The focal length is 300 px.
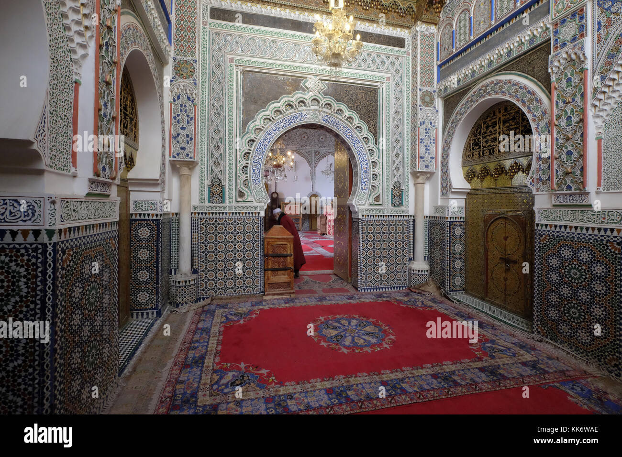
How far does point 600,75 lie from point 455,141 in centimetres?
173

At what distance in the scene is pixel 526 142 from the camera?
314 centimetres

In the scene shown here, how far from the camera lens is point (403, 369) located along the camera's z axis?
214 cm

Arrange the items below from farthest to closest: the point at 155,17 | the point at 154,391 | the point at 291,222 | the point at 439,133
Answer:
the point at 291,222 > the point at 439,133 > the point at 155,17 > the point at 154,391

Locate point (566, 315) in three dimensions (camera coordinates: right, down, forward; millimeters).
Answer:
(2117, 724, 2494)

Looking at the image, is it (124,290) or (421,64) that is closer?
(124,290)

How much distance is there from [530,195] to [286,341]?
2.85 metres

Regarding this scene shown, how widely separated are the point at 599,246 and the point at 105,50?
3518mm

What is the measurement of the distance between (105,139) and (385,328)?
266cm

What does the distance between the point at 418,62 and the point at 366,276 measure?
10.1ft

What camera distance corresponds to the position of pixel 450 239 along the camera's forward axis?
4.05 m

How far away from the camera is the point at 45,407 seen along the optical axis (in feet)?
3.95

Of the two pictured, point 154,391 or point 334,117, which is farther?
point 334,117

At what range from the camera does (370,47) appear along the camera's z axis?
164 inches

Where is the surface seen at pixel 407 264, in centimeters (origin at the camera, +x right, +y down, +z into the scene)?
(140, 52, 437)

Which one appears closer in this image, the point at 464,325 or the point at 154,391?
the point at 154,391

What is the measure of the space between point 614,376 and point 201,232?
3926 millimetres

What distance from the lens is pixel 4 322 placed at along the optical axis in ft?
3.80

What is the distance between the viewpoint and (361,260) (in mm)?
4172

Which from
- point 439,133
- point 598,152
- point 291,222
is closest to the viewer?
point 598,152

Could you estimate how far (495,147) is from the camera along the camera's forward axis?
3518mm

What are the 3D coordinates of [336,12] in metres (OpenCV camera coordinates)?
(0.26, -2.16, 3.00)

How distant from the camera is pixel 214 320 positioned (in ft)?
10.0
